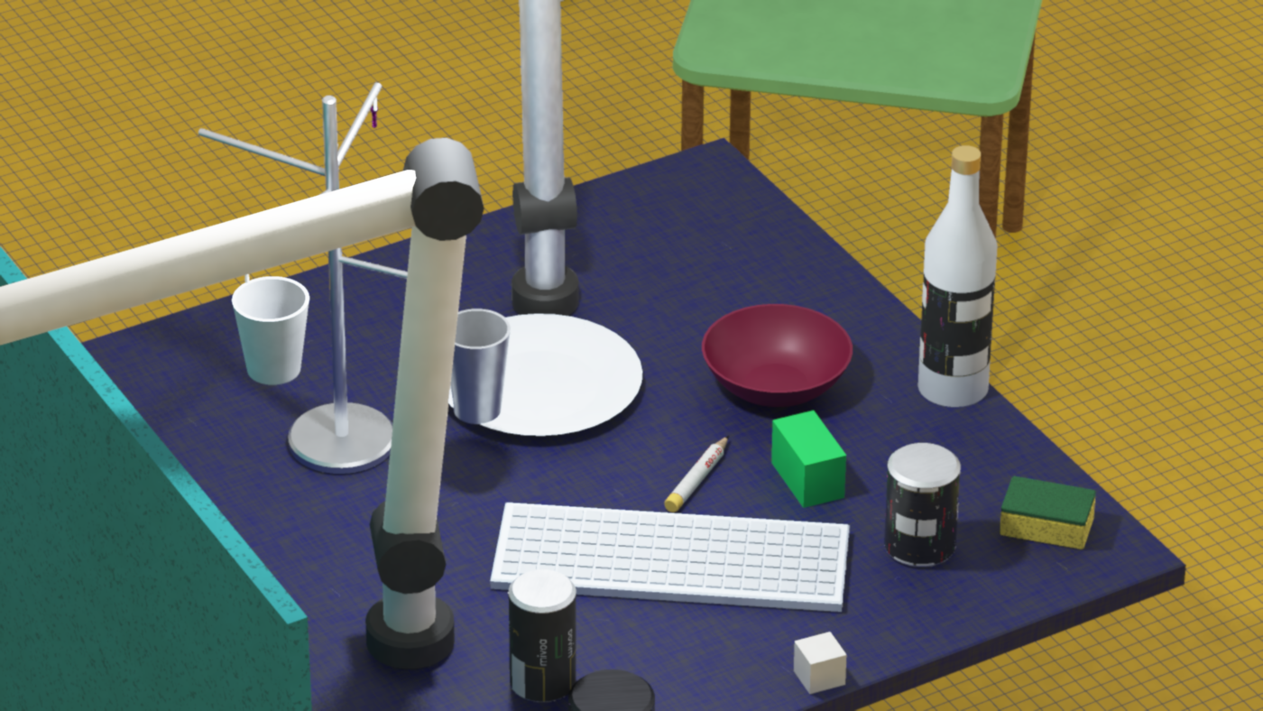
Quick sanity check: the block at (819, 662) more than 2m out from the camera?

Yes.

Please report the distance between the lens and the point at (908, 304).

6.26m.

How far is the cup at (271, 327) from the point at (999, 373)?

1.73m.

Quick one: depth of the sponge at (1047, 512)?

4.83m.

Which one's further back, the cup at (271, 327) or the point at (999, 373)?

The point at (999, 373).

